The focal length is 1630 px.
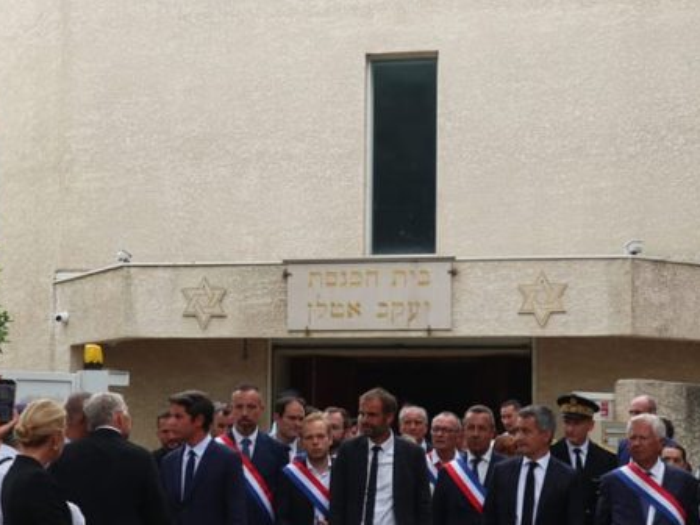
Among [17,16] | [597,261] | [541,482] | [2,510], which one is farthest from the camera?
[17,16]

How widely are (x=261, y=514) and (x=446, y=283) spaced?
7.59 meters

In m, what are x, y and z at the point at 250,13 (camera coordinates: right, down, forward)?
(-1.20, -3.00, 19.72)

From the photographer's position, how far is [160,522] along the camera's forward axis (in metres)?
9.03

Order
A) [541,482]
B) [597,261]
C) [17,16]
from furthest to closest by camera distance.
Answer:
[17,16] → [597,261] → [541,482]

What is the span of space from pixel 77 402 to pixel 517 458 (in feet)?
9.31

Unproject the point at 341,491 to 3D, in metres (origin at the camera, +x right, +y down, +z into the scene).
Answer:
(-0.05, 1.45, 10.34)

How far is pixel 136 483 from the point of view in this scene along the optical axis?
8999 mm

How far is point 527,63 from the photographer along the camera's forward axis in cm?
1901

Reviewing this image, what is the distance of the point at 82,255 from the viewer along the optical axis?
66.0 ft

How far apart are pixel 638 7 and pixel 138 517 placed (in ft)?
38.0

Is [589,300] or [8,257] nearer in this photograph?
[589,300]

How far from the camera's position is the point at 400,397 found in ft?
67.8

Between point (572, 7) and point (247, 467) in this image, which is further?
point (572, 7)

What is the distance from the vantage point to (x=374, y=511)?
33.8 feet

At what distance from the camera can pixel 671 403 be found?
529 inches

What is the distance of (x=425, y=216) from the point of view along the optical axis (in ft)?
63.6

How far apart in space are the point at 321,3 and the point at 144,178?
301cm

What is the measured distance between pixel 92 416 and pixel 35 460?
1.02m

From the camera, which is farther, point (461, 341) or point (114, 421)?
point (461, 341)

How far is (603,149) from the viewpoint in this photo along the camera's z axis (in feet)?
61.4

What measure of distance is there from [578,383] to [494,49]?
13.2 ft

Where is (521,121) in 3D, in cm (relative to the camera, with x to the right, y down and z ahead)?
(199, -164, 1897)
